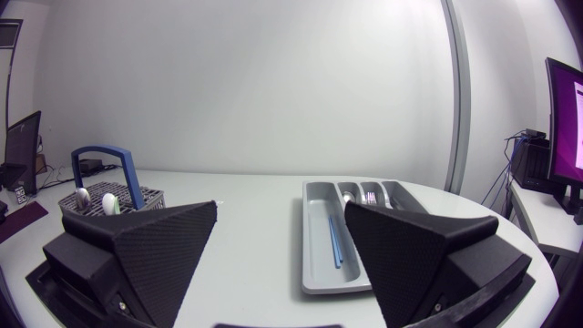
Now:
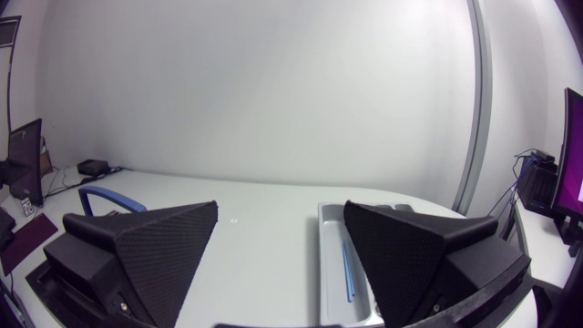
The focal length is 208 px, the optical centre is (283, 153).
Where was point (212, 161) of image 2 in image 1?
[202, 155]
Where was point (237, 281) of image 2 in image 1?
[218, 250]
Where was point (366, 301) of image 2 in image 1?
[356, 266]
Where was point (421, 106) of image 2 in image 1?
[403, 93]
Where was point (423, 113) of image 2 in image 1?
[405, 100]
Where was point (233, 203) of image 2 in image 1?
[221, 189]
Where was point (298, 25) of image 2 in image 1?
[282, 23]
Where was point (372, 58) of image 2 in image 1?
[352, 50]
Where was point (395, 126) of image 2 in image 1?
[379, 113]
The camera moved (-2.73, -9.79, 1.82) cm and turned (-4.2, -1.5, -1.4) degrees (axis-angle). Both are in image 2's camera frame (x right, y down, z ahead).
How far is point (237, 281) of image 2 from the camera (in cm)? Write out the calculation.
In image 1: (218, 250)
Lens distortion: too large to triangulate
Estimated depth ≈ 35.2 cm
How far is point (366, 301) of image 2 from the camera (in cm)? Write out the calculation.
In image 1: (356, 266)
Lens distortion: too large to triangulate
Estimated depth ≈ 26.6 cm
